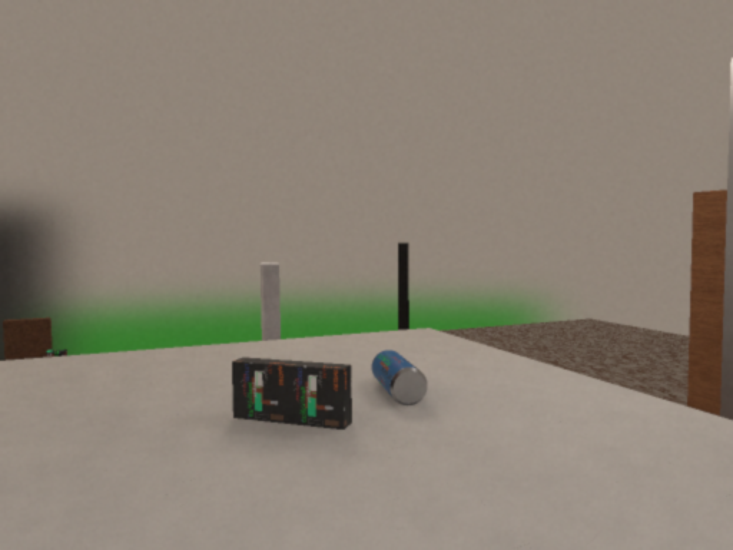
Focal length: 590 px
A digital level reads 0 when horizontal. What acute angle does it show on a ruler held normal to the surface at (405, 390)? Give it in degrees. 0
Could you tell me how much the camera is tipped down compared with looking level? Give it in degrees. 4
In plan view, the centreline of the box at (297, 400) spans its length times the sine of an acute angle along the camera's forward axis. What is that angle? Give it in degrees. 20
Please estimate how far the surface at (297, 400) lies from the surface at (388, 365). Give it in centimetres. 16.8
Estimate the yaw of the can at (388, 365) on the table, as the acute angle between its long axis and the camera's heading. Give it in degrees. 11
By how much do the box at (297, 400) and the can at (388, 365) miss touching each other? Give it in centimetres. 8.5
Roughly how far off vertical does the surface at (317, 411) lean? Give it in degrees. 0
